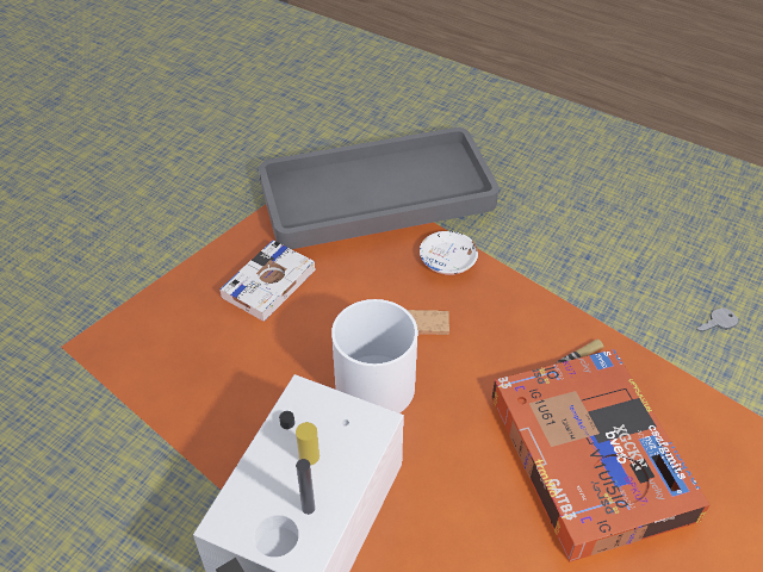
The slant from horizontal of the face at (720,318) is 1°.
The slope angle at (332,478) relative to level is 0°.
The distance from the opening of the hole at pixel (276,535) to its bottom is 18 mm.
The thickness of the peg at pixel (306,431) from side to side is 14 mm.
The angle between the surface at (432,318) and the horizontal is 0°.
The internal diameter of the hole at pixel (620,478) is 41 mm.
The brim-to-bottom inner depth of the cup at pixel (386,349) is 69 mm.
